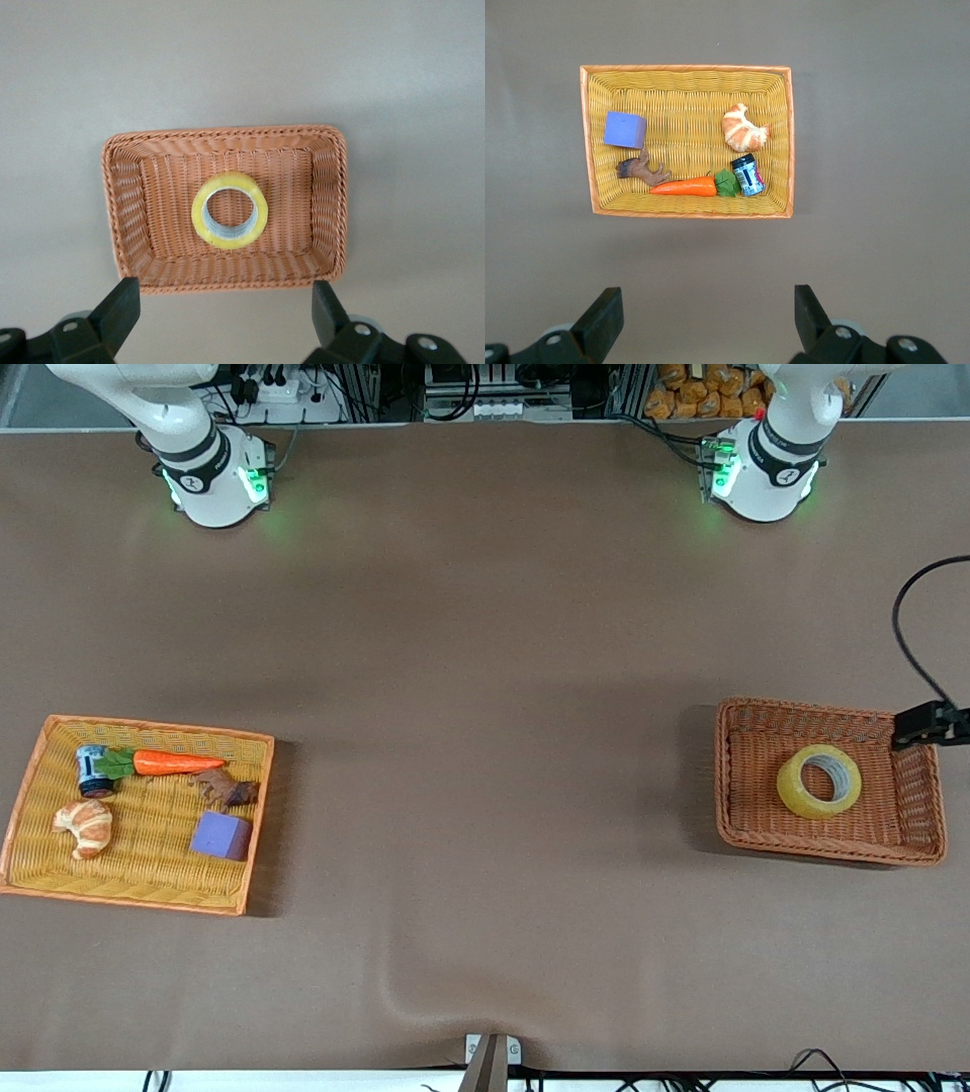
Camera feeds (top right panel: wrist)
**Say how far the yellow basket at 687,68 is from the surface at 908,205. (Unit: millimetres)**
Just about 538 millimetres.

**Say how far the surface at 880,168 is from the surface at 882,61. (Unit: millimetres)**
Just about 219 millimetres.

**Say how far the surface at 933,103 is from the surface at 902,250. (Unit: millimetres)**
Just about 315 millimetres.

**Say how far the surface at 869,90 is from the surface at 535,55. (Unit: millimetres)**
Just about 699 millimetres.

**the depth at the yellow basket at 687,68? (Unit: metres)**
Its depth is about 0.536 metres.

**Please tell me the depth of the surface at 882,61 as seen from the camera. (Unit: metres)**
0.594 metres.

